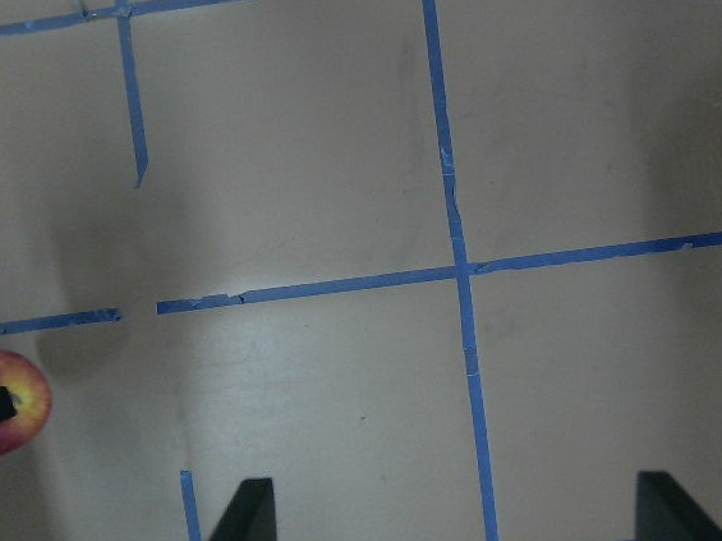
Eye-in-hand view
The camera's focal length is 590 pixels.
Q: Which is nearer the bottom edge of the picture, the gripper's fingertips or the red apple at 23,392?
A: The gripper's fingertips
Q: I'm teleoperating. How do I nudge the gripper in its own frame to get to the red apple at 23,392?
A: 28.7 cm to the left, 5.5 cm down, 25.7 cm forward
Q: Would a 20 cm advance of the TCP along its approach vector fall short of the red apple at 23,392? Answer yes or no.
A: Yes
